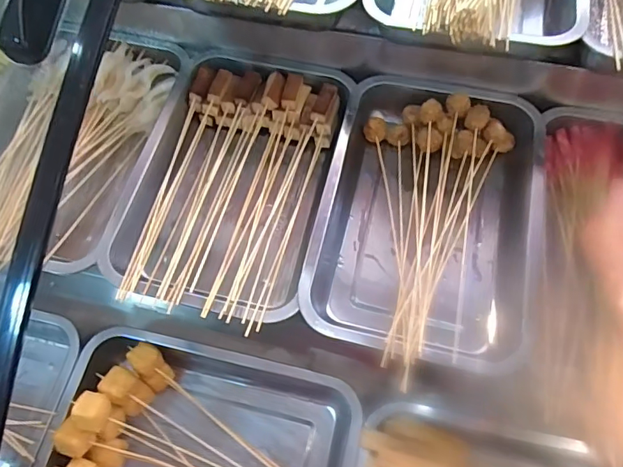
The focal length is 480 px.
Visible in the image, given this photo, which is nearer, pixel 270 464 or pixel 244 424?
pixel 270 464

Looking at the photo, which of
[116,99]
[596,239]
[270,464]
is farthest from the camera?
[116,99]

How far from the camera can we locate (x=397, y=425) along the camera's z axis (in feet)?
1.588

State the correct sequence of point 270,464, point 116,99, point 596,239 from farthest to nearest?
point 116,99 → point 270,464 → point 596,239

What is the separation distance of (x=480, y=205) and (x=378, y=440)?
0.890ft

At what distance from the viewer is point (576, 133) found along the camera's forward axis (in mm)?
532

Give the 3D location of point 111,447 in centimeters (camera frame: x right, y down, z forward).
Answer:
(-21.4, 22.9, 51.6)

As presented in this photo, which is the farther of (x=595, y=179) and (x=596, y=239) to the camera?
(x=595, y=179)

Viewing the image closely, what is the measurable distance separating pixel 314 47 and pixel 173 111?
182 millimetres

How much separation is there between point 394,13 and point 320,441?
467mm

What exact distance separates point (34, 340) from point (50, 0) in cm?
40.1

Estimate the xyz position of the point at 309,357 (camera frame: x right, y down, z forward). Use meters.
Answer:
(-0.002, 0.149, 0.578)

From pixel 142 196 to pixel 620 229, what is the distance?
0.443 m

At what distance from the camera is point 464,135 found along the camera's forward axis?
516 millimetres

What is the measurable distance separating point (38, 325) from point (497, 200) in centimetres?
55.1

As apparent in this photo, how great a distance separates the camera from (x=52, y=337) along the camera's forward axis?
58.7 cm

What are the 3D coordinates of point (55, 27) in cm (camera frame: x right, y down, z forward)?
(-19.1, -15.4, 36.1)

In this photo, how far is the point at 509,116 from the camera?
0.557 metres

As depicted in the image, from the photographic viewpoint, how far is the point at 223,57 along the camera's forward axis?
1.851ft

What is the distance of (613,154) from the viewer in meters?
0.515

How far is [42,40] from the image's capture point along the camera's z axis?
14.08 inches

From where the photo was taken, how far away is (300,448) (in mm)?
532

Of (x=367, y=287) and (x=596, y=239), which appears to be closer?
(x=596, y=239)
